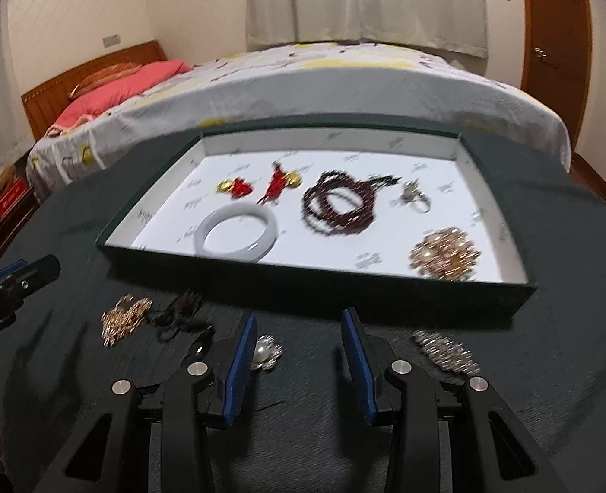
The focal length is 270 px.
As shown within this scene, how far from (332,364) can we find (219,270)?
0.279ft

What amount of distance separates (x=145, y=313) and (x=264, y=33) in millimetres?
1978

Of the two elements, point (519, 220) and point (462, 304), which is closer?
point (462, 304)

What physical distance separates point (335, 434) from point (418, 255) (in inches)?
5.03

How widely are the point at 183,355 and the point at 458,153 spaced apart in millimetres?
326

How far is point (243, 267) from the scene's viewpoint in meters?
0.145

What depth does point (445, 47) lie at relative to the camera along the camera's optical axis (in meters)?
1.181

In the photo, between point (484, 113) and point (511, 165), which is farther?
point (484, 113)

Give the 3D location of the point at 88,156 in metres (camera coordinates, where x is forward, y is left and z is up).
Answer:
(0.647, 0.735, 0.314)

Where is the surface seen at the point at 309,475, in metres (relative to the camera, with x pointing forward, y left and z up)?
(0.091, -0.003, -0.109)

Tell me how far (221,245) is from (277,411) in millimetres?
133

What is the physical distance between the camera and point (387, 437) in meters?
0.100

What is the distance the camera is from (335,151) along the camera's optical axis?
296 mm

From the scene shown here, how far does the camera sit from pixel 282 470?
0.307 ft

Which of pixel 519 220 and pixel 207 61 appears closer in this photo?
pixel 519 220

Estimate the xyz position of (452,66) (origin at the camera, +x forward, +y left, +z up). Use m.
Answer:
(1.309, -1.046, 1.261)

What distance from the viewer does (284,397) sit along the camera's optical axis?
0.122 meters

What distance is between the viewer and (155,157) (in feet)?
1.289

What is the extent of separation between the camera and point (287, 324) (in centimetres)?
15.4

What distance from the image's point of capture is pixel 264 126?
299 millimetres

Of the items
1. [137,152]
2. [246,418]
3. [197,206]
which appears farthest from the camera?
[137,152]

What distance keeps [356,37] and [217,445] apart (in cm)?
194.7

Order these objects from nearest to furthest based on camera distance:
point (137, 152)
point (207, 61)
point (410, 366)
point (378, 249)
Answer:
point (410, 366) < point (378, 249) < point (137, 152) < point (207, 61)
